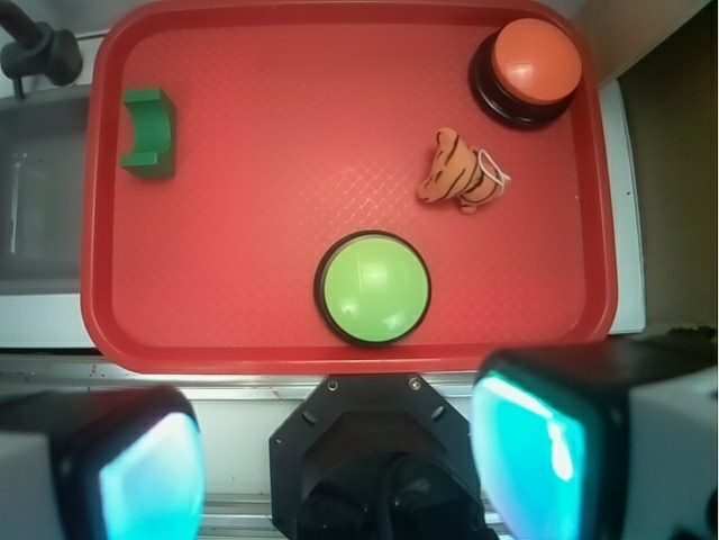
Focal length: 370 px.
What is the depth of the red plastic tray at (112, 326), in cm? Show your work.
True span ≈ 41.0 cm
Edges: (85, 187), (608, 187)
Span in the image = 608 - 85 = 523 px
Distance = focal length · true span / span in the image = 370 · 41.0 / 523 = 29.0 cm
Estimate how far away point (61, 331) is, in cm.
28.3
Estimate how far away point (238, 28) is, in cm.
29.6
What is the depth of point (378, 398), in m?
0.27
